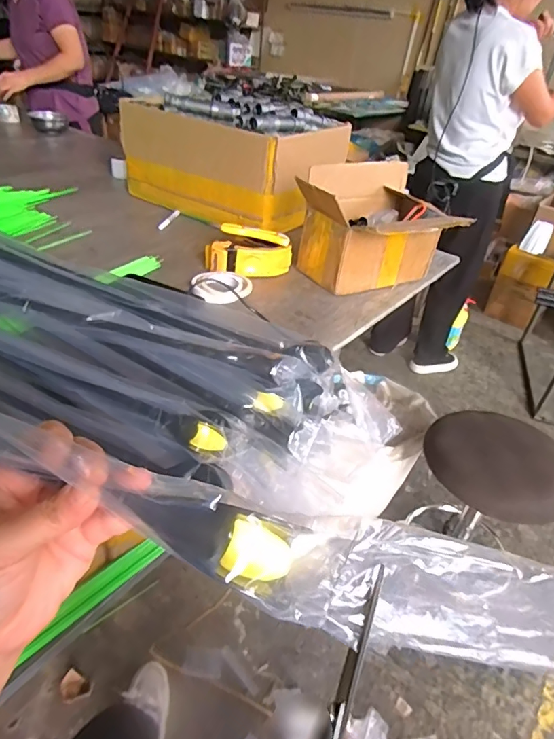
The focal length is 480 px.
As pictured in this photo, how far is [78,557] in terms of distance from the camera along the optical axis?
0.838 ft

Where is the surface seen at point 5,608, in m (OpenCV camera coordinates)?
(-0.125, 0.110, 0.220)

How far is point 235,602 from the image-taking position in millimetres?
1216

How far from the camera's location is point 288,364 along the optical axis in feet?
1.894

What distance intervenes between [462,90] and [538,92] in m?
0.216

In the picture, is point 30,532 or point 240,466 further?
point 240,466

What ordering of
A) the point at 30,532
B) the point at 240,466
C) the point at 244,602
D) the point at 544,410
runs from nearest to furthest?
the point at 30,532
the point at 240,466
the point at 244,602
the point at 544,410

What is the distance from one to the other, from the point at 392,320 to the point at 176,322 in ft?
5.186

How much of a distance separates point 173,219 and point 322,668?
1.105 metres

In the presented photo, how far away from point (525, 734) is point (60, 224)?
4.922 ft

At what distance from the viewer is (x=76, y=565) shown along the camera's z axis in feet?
0.834

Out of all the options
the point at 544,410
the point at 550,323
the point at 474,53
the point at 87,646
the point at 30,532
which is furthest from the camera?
the point at 550,323

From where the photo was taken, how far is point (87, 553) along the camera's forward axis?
25.9cm

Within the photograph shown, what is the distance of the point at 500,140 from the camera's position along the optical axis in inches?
61.57

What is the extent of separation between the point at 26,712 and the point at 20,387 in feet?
2.699

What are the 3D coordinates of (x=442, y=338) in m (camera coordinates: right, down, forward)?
(0.711, -0.132, 2.043)

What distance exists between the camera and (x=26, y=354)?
599 millimetres

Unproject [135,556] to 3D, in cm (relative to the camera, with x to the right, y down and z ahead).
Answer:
(-31.8, 42.0, 107.2)

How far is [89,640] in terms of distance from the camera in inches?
43.27

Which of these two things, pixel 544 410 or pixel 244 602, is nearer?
pixel 244 602

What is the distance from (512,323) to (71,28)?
2.386 metres

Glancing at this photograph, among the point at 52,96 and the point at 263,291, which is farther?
the point at 52,96

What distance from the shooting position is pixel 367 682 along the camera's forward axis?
1078mm
